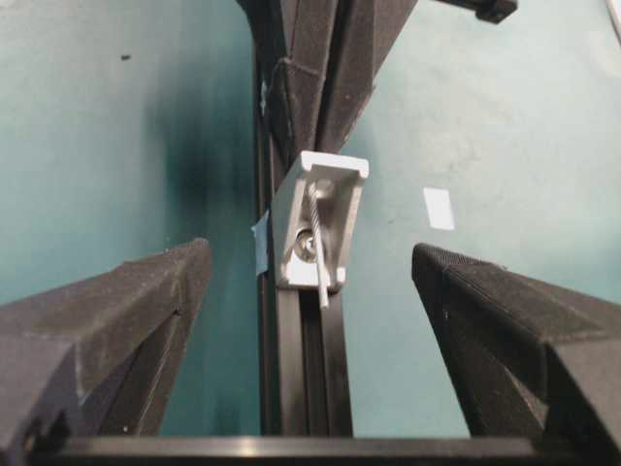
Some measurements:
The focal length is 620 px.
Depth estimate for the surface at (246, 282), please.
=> 20.6 centimetres
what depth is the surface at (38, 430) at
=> 8.4 centimetres
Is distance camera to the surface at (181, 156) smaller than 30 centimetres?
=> yep
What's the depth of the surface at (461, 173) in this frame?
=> 25.6 centimetres
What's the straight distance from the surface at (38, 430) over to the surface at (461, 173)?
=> 20.7 centimetres
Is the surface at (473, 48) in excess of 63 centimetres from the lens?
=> nope
